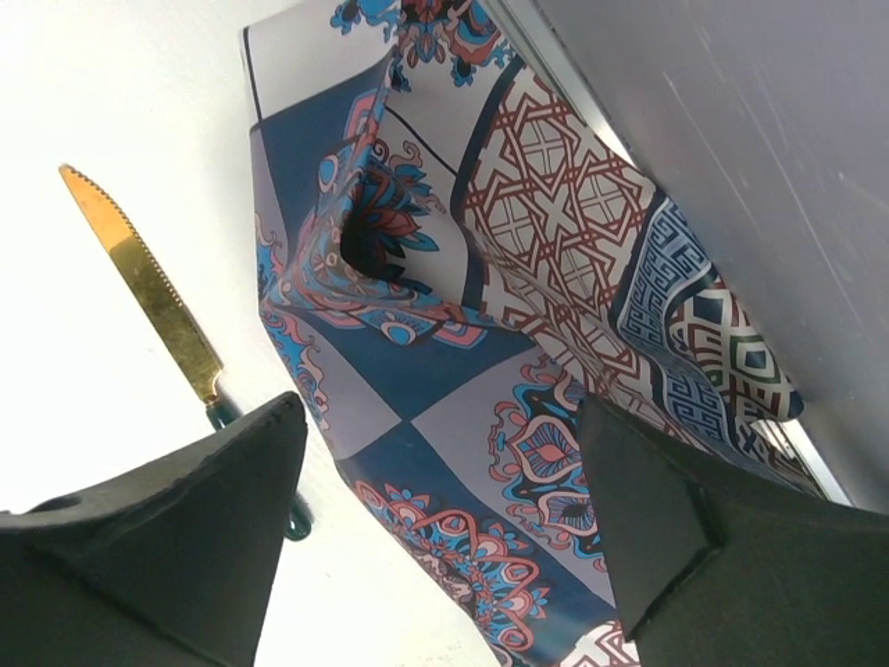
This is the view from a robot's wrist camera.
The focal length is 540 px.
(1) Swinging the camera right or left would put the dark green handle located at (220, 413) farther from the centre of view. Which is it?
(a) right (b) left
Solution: a
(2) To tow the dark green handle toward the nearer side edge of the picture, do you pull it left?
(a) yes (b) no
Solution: a
